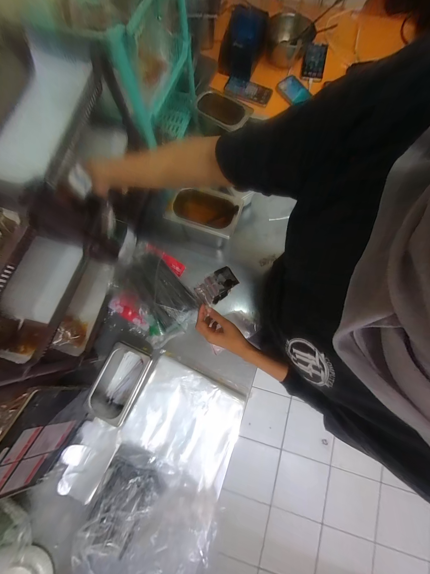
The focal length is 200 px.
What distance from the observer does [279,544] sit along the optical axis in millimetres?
1237

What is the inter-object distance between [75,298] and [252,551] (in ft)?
6.079

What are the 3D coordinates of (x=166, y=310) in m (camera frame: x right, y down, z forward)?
(-0.121, 0.060, 0.496)

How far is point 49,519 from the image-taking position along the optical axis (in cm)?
49.2

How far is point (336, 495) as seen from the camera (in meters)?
1.254

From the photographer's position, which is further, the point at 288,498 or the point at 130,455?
the point at 288,498

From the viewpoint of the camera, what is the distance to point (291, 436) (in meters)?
1.324

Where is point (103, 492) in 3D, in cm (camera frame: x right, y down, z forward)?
(-24.7, 45.5, 43.8)

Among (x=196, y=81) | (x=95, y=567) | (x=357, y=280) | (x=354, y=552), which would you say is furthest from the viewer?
(x=354, y=552)

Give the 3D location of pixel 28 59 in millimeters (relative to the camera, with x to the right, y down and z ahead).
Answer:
(-353, -432, 375)

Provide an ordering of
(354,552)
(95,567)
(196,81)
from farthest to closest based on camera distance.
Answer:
(354,552)
(196,81)
(95,567)

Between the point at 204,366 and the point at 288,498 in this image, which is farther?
the point at 288,498

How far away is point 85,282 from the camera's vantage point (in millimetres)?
586

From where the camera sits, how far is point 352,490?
123.4 cm

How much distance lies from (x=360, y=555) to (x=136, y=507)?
1685 mm

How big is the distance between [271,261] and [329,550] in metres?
1.871

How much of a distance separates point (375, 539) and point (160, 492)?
1656mm

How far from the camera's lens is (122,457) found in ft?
1.569

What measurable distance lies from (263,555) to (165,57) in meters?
2.447

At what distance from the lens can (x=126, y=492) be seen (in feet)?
1.440

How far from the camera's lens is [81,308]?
57.4cm

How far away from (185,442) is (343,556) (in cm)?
165.2

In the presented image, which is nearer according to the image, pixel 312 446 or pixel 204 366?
pixel 204 366
